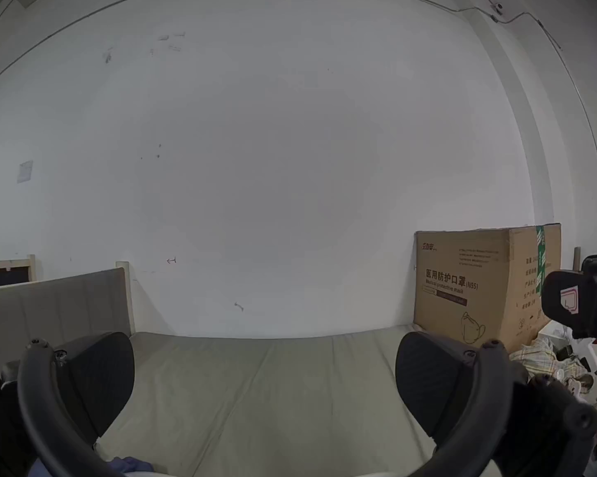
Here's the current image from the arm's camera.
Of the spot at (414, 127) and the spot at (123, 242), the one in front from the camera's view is the spot at (123, 242).
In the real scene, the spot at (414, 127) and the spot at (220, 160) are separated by 109 centimeters, point to point.
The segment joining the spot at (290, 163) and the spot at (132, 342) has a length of 116 centimeters.
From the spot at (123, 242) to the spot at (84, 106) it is 104 centimeters.
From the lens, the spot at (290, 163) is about 108 centimeters away.
